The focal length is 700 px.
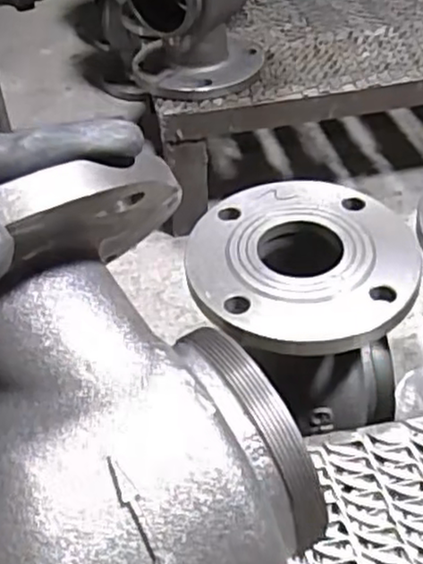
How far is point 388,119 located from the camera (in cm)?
107.5

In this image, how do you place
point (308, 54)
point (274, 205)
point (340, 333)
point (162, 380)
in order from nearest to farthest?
1. point (162, 380)
2. point (340, 333)
3. point (274, 205)
4. point (308, 54)

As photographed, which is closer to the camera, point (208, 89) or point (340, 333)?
point (340, 333)

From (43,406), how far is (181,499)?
0.210 ft

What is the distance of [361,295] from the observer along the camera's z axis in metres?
0.513

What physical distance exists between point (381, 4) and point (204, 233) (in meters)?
0.642

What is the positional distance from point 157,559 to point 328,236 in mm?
357

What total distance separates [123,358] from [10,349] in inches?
1.78

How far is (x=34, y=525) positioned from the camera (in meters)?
0.248

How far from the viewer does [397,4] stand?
1.031 meters

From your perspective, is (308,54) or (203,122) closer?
(203,122)

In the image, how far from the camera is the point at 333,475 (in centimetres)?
50.4

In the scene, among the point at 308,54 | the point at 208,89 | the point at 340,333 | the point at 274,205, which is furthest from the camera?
the point at 308,54

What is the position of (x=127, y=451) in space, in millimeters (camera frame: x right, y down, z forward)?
(-31, 60, 263)

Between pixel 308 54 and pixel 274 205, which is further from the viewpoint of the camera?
pixel 308 54

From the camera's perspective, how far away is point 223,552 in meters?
0.263

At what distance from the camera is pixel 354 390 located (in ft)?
1.934

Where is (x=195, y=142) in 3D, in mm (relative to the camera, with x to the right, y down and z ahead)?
(-20, -180, 884)

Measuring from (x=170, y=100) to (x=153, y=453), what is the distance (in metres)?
0.665

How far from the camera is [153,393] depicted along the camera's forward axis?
0.279 metres

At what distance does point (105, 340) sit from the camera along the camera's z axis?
288mm

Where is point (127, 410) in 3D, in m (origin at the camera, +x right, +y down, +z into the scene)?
(-0.032, 0.047, 0.274)

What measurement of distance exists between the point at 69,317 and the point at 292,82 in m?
0.666
